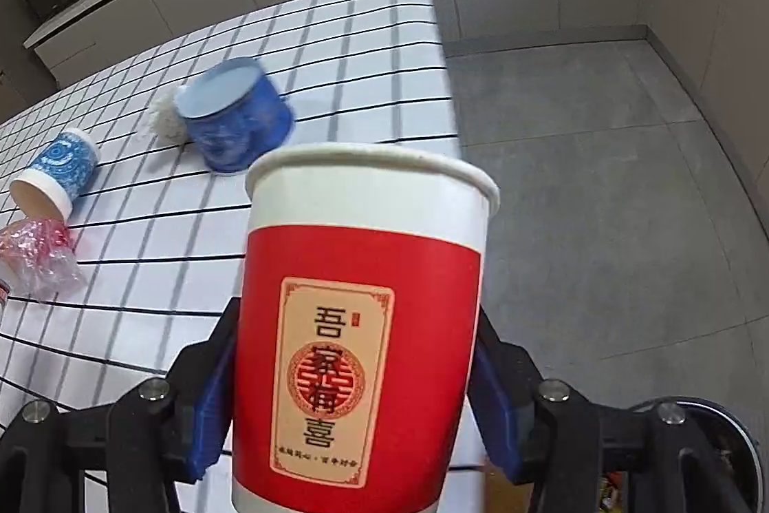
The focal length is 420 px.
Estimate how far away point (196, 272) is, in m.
0.252
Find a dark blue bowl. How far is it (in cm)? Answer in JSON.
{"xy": [237, 120], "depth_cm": 27.3}
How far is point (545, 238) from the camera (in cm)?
111.5
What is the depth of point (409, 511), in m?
0.073
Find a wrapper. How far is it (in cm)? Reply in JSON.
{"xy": [34, 254], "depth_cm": 25.5}
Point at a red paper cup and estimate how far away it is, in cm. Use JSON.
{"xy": [358, 343], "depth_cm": 7.5}
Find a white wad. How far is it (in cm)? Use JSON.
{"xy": [165, 123], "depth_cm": 31.6}
